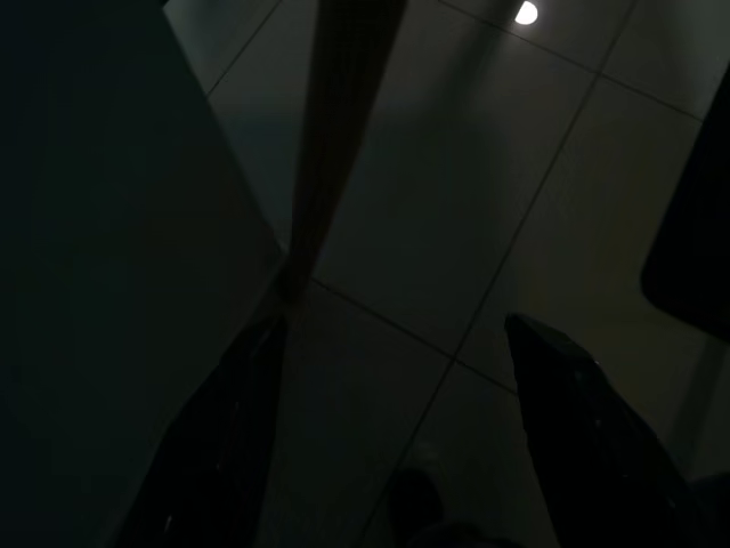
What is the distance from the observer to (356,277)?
72.6 cm

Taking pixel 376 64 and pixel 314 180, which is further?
pixel 314 180

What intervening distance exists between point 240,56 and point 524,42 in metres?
0.53

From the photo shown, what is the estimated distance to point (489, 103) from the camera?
81.9 centimetres

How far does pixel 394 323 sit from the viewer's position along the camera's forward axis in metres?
0.71

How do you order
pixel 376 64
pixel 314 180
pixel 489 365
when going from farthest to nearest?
pixel 489 365 → pixel 314 180 → pixel 376 64

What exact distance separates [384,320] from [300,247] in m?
0.23

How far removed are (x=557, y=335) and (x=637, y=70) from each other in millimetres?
948

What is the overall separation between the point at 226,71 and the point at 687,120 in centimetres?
83.8

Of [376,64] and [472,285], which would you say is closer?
[376,64]

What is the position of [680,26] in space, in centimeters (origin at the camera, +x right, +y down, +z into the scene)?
(58.5, -46.1, 84.3)

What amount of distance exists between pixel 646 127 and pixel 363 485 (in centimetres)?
77.1

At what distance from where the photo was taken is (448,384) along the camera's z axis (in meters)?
0.69

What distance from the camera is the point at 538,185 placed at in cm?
78.2

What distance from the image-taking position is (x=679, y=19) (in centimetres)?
84.5

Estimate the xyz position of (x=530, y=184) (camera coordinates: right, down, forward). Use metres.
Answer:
(0.283, -0.155, 0.782)

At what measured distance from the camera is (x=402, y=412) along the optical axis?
0.68m

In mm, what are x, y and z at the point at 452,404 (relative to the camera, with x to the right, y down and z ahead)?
(129, 193, 678)

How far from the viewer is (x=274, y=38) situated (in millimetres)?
852

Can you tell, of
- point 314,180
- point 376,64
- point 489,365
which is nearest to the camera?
point 376,64

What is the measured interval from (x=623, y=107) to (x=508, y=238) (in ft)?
1.10

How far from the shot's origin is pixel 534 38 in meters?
0.84

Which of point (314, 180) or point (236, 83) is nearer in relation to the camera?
point (314, 180)
